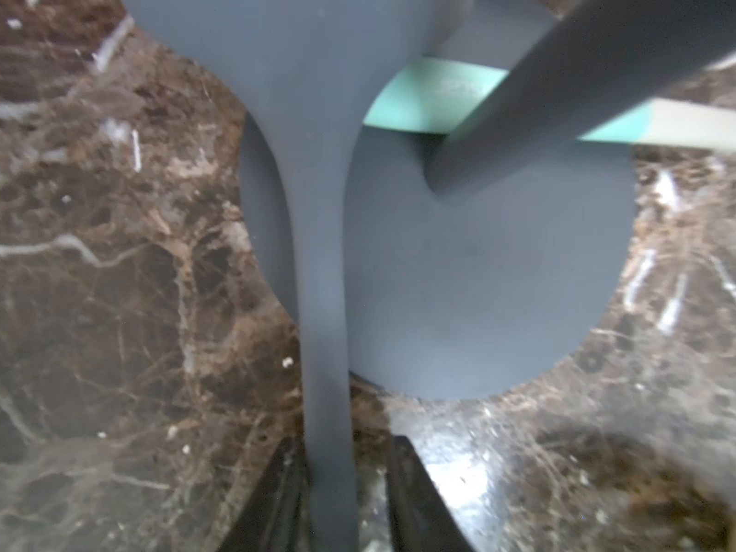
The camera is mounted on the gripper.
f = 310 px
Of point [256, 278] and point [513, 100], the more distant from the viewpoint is point [256, 278].
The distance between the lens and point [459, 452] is 10.6 cm.
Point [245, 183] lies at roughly 9.6 cm from the camera.
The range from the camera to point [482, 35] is 11.3 cm.
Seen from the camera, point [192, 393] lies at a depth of 9.2 cm.
